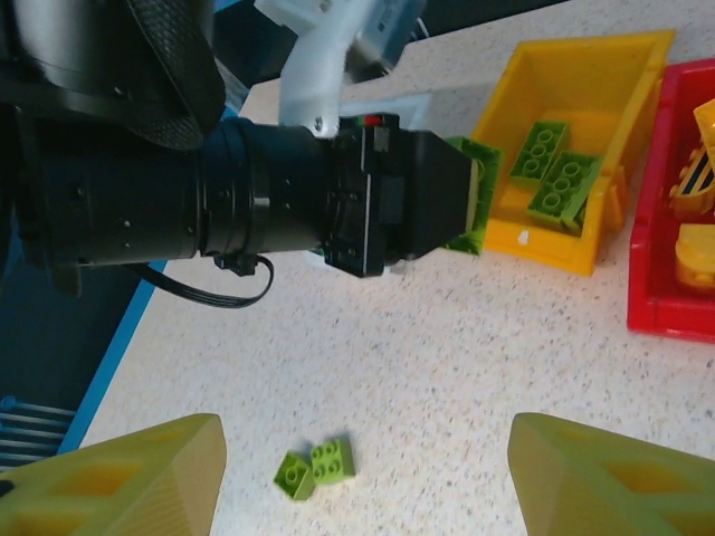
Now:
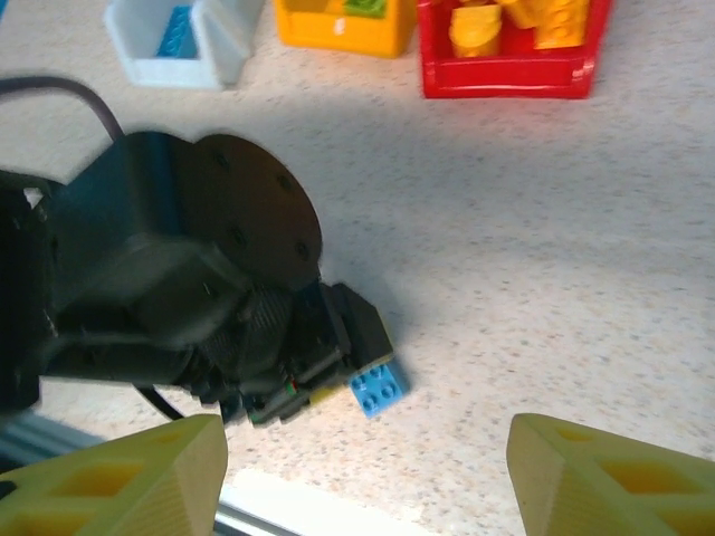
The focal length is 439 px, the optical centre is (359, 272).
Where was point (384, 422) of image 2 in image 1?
out of view
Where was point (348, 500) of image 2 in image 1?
out of view
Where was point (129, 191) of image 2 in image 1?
moved
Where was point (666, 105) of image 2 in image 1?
out of view
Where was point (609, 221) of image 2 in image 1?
out of view
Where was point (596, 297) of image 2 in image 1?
out of view
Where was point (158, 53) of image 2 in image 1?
hidden
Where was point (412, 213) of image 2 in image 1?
hidden
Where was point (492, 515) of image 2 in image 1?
out of view
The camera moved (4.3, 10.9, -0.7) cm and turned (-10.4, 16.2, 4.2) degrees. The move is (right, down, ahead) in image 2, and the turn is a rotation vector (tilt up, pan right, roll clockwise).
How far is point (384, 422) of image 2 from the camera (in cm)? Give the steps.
In image 1: out of view, so can't triangulate
Depth by eye ≈ 32.0 cm
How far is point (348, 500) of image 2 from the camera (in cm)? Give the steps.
In image 1: out of view, so can't triangulate
Depth by eye ≈ 31.6 cm
